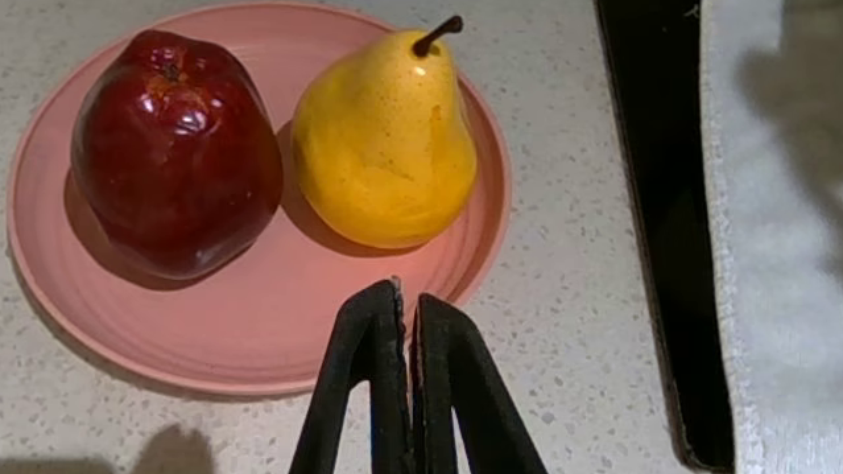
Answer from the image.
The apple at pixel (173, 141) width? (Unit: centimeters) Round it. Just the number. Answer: 7
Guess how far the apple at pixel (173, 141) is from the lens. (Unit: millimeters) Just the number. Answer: 267
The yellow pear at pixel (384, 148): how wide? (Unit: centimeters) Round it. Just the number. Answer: 6
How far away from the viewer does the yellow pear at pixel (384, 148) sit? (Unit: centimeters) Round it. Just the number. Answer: 29
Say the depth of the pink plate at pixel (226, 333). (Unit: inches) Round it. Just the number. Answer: 12
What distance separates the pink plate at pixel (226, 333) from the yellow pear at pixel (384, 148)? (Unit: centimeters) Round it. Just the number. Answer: 9
